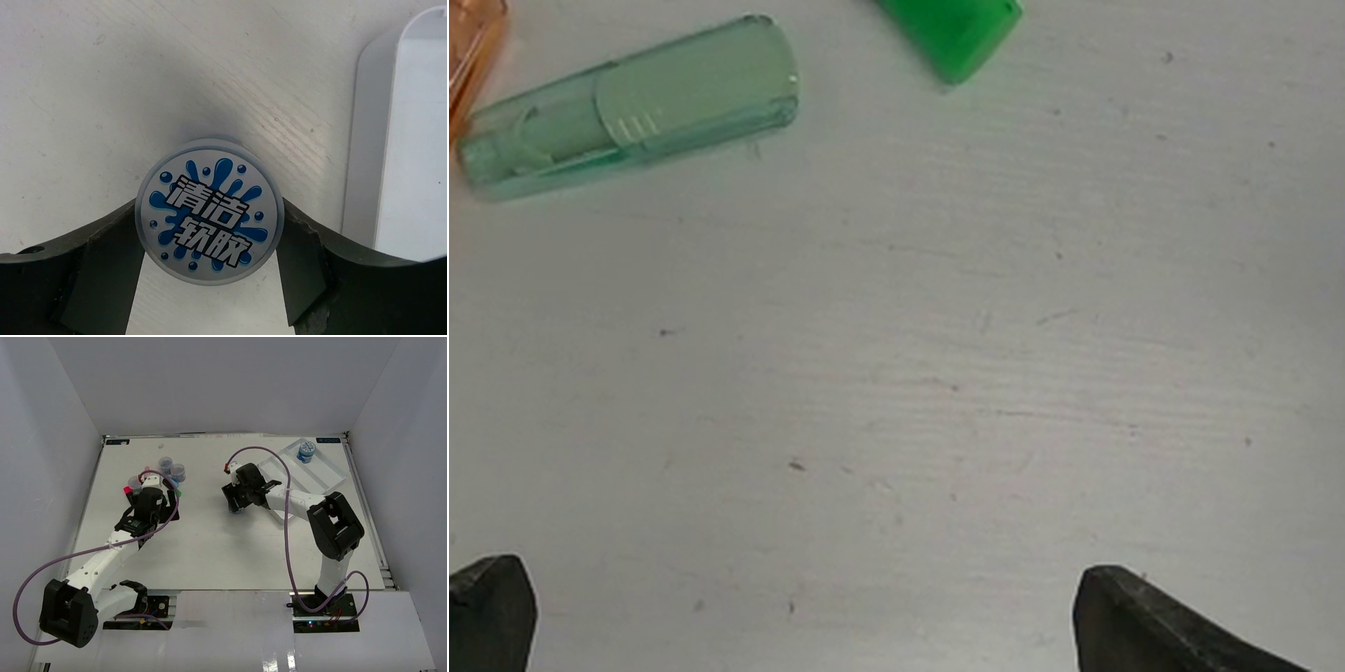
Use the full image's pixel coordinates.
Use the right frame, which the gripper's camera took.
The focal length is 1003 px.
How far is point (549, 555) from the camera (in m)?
0.25
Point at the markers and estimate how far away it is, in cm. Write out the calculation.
Location: (631, 105)
Opposite edges: (459, 155), (793, 64)
Span in pixels = √((793 − 459)² + (155 − 64)²) = 346 px
True span ≈ 8.4 cm
Distance from the camera = focal length × true span / span in pixels = 1003 × 8.4 / 346 = 24.4 cm
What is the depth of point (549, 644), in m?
0.25
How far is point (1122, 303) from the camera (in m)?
0.26
